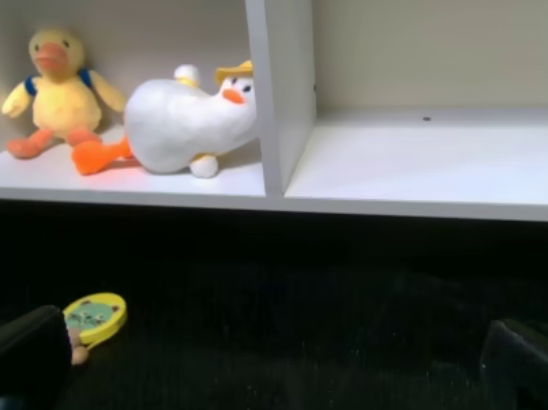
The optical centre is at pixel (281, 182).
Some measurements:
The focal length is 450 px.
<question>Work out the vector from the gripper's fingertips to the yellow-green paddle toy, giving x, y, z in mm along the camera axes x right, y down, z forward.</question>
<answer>(-141, 72, 235)</answer>
